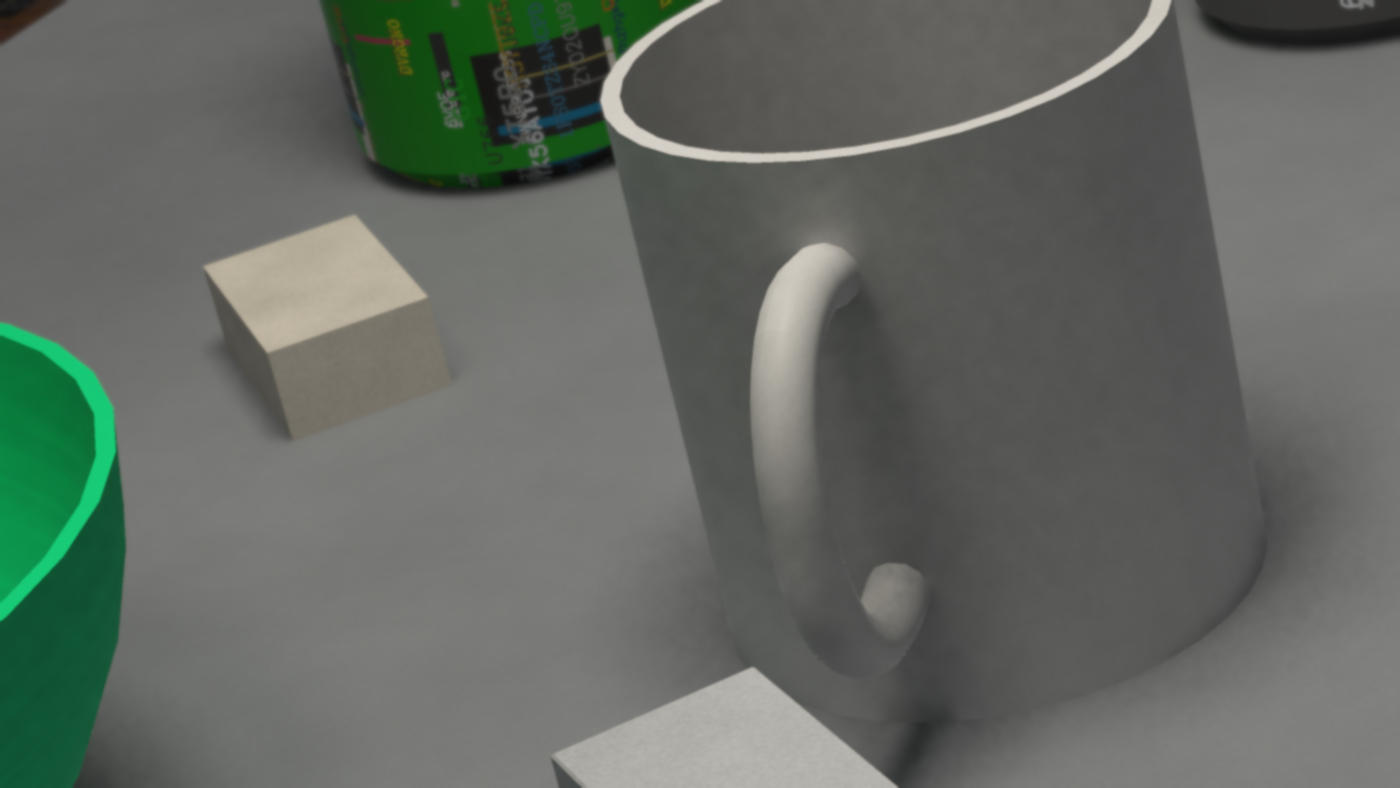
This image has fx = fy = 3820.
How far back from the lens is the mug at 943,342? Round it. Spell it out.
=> fifty-six centimetres
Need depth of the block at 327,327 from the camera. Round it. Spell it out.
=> seventy-three centimetres
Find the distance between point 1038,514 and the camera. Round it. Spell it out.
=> fifty-seven centimetres
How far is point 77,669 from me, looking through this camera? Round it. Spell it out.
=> fifty-four centimetres
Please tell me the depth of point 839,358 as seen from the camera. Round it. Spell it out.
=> fifty-six centimetres
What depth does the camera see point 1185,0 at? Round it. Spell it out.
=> eighty-four centimetres
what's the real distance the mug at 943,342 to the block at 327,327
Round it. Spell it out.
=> twenty centimetres
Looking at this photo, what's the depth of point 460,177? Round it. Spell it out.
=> eighty-two centimetres
